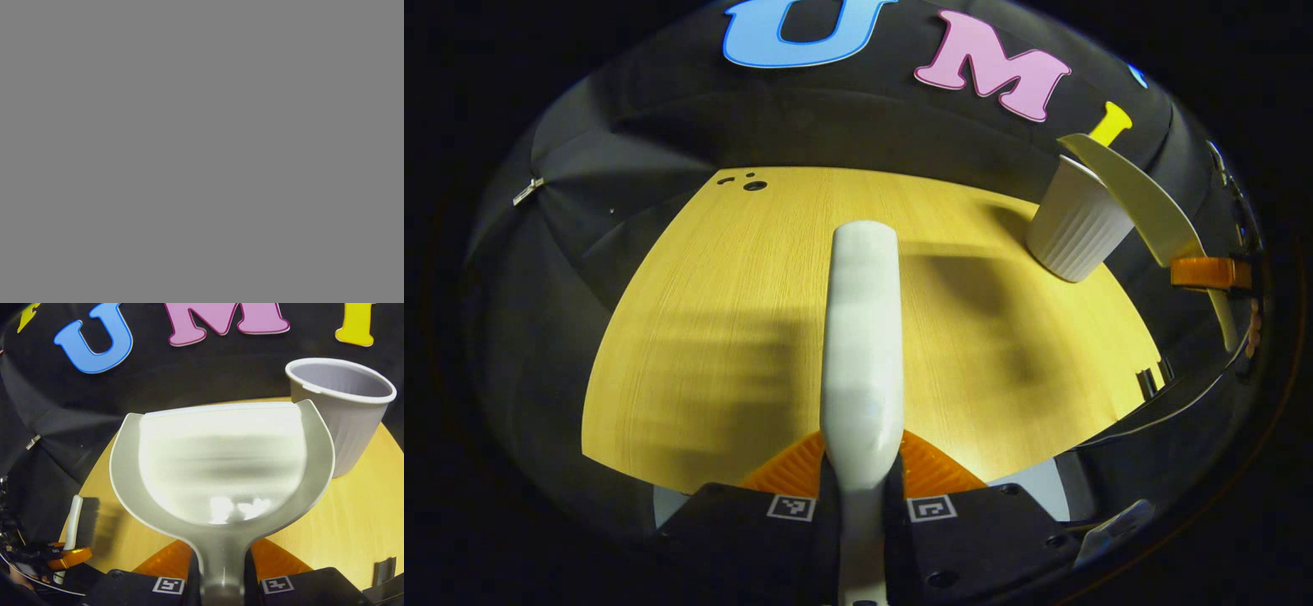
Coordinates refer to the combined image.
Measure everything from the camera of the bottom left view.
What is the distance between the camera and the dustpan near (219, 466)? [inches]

6.6

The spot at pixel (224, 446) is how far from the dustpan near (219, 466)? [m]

0.022

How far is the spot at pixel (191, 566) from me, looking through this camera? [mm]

90

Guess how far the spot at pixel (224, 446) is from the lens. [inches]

6.8

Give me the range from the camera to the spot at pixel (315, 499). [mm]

107

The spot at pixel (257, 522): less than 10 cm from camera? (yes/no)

No.

